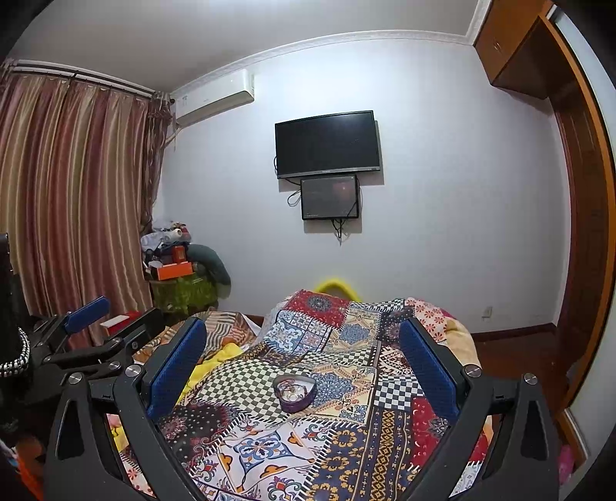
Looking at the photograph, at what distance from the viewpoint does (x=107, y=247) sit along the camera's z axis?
1.473m

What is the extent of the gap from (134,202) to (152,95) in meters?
1.226

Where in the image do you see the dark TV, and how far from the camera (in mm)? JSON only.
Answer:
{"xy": [327, 145], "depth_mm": 1509}

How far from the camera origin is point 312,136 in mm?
1532

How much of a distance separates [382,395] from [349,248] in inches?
50.50

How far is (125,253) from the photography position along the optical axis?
161.2 cm

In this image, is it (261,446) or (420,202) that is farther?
(420,202)

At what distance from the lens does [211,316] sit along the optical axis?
133.0 centimetres

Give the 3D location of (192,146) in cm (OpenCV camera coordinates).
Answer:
(-102.9, -103.6, 194.8)

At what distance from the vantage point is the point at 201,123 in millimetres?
1885

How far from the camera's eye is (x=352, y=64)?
1391mm

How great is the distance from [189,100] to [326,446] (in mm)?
2568

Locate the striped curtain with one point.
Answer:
(77, 192)

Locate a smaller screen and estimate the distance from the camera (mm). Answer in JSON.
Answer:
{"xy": [330, 197], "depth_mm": 1561}

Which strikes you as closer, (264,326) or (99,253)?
(264,326)

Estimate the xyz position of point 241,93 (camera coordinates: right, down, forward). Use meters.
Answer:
(-0.487, -1.329, 1.598)

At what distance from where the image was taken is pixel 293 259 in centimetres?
180.1

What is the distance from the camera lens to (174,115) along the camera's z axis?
195.1 centimetres

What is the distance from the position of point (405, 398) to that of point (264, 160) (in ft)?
5.790

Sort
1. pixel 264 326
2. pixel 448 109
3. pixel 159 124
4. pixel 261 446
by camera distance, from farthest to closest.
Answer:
1. pixel 159 124
2. pixel 448 109
3. pixel 264 326
4. pixel 261 446
